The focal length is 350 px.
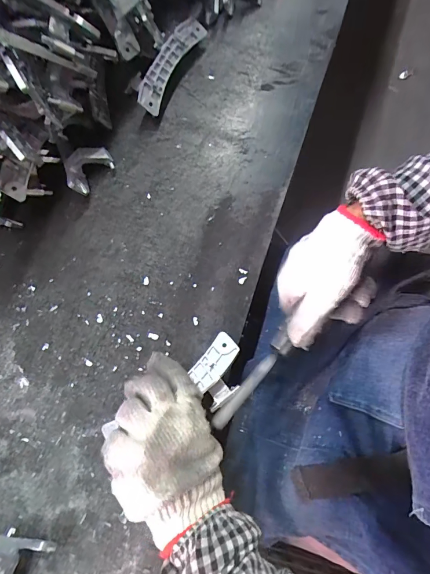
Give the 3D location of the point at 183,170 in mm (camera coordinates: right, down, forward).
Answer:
(-40, -149, 452)

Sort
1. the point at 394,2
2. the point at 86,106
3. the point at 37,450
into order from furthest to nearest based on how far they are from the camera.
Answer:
1. the point at 86,106
2. the point at 37,450
3. the point at 394,2

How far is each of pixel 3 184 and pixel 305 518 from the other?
0.487m

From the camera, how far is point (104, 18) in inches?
16.65

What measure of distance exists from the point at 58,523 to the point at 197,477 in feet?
0.538

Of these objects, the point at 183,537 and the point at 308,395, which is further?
the point at 308,395

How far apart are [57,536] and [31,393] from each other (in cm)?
14.0

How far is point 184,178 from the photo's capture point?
0.451 meters

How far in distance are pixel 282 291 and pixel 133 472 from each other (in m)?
0.224

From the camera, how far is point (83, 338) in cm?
39.7

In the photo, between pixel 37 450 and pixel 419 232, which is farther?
pixel 37 450

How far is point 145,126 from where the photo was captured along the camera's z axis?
1.517 feet

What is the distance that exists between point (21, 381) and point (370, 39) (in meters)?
0.501

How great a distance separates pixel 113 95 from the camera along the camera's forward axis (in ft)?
1.536

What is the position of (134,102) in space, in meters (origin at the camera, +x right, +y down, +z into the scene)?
(-0.106, -0.242, 0.465)

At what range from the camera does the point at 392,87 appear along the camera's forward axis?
1.532ft

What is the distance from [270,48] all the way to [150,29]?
6.44 inches

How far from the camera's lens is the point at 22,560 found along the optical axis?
337mm

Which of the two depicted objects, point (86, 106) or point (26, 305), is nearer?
point (26, 305)

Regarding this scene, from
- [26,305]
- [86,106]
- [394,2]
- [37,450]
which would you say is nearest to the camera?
[394,2]

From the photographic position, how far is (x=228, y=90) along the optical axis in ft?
1.600

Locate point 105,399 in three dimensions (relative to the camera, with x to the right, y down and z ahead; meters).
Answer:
(-0.119, 0.121, 0.382)

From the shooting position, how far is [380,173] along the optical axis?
12.81 inches
